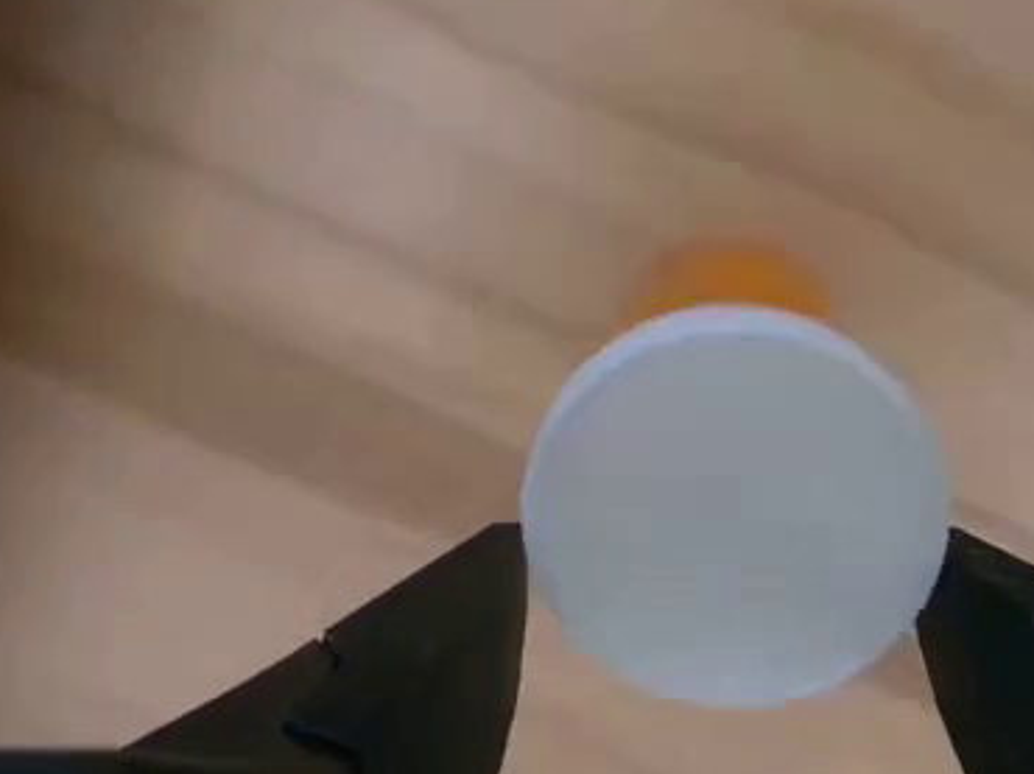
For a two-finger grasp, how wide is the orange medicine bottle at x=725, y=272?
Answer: 45 mm
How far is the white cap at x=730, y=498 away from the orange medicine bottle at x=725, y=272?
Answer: 69 mm
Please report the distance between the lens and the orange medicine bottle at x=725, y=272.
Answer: 154 mm
